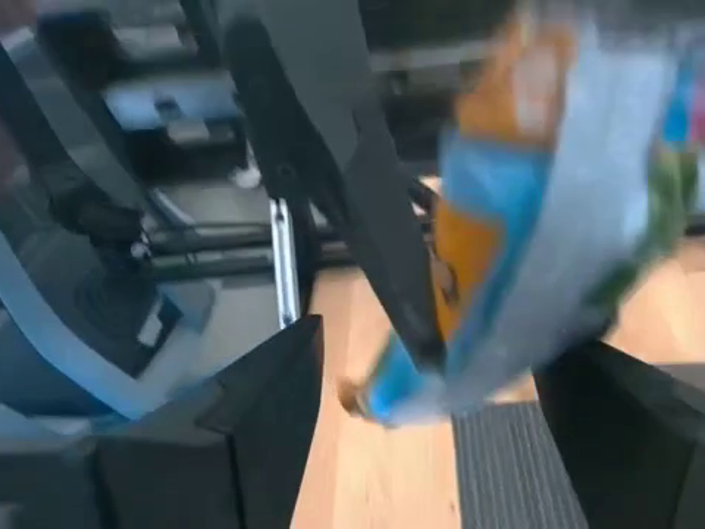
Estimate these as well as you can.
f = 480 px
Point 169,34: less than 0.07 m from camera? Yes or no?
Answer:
no
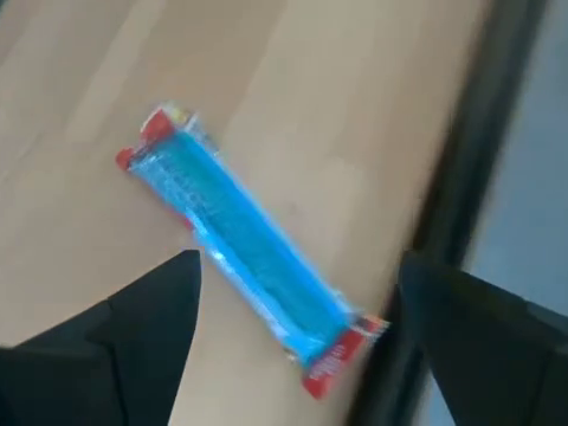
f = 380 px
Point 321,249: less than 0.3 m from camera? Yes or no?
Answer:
yes
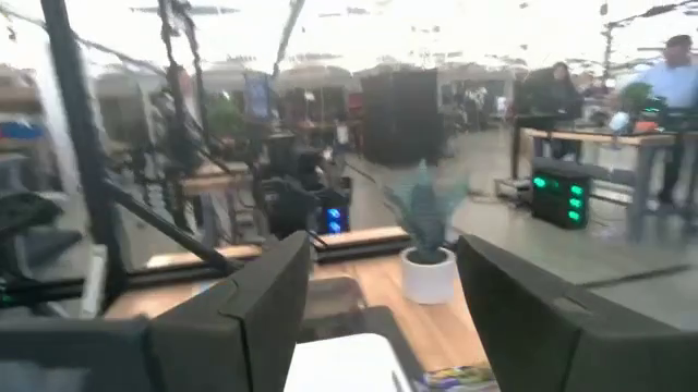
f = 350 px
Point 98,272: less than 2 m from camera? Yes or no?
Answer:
yes
